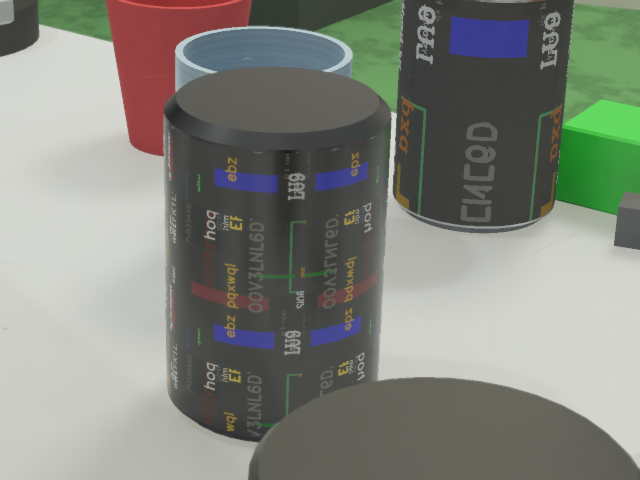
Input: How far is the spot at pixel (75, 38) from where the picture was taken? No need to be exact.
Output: Approx. 932 millimetres.
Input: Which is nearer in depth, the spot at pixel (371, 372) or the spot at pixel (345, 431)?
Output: The spot at pixel (345, 431).
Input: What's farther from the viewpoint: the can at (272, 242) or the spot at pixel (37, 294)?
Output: The spot at pixel (37, 294).
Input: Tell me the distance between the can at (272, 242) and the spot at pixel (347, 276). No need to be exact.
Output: Approx. 30 millimetres.
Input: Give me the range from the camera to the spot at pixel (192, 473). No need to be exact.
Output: Approx. 501 millimetres.
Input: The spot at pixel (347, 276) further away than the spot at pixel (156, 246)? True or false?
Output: False.
